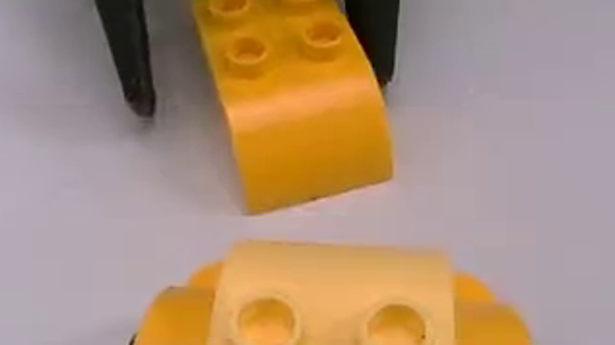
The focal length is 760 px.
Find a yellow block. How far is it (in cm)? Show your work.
Position in the image: (291, 68)
Edge pixels: (224, 106), (369, 67)
Apparent size = √((369 - 224)² + (106 - 67)²) = 150 px
Physical size ≈ 3.1 cm
Depth = focal length · physical size / apparent size = 760 · 3.1 / 150 = 15.7 cm
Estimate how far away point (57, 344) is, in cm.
14.0
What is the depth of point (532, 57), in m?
0.191
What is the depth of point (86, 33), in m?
0.197
